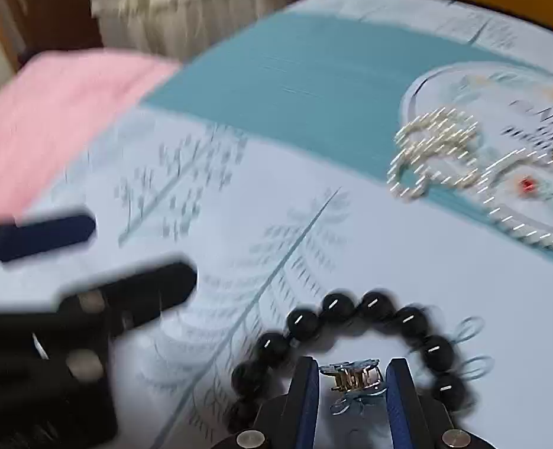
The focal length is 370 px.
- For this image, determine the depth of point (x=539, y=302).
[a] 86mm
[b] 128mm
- b
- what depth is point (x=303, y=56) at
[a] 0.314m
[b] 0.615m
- a
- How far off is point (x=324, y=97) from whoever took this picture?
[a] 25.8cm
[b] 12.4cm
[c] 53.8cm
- a
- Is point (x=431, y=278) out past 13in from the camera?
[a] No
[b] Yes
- a
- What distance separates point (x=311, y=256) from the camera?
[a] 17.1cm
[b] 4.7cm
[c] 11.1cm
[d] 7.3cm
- a
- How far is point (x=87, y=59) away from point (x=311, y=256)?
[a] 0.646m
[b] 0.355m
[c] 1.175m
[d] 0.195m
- c
